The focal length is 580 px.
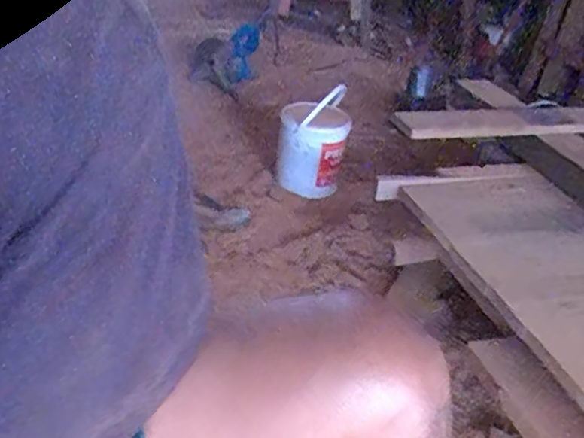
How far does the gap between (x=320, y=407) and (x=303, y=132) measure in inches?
40.98

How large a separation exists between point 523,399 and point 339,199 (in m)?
0.73

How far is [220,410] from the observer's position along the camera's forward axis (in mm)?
344

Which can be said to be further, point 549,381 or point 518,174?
point 518,174

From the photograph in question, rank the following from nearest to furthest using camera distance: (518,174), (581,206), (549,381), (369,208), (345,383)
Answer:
(345,383) < (549,381) < (581,206) < (518,174) < (369,208)

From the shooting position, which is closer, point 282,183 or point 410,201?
point 410,201

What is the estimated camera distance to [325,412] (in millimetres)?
322

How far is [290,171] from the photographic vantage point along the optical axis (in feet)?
4.58

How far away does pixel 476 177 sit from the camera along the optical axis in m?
1.13

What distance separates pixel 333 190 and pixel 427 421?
41.96 inches

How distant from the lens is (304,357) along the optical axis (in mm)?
337

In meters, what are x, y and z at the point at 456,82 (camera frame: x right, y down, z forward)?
(0.438, -0.364, 1.548)

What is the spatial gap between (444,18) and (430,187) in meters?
0.94

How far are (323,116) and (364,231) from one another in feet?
1.00

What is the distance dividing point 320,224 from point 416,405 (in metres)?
0.98

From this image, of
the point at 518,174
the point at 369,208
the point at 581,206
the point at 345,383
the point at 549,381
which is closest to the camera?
the point at 345,383

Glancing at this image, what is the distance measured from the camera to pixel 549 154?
1085mm

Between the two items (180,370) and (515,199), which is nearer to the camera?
(180,370)

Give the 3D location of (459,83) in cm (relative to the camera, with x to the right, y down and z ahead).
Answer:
(44.4, -36.0, 154.1)

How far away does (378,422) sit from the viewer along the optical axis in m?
0.33

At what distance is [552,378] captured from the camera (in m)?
0.72

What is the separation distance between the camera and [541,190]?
3.418 feet

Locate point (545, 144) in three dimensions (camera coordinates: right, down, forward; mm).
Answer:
(477, -141, 1095)
